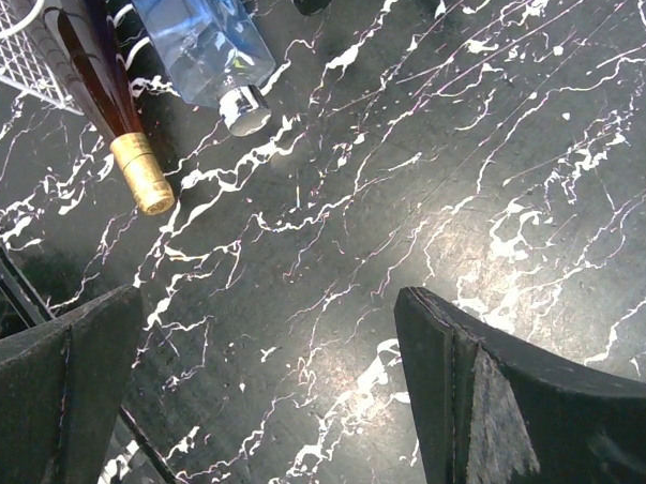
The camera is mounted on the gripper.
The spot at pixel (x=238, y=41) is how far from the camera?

The camera is separated from the spot at pixel (x=238, y=41) by 12.8 in.

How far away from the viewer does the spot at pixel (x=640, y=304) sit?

The z-distance from the camera to the spot at pixel (x=640, y=304) is 12.6 in.

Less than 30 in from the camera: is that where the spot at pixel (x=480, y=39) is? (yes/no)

yes

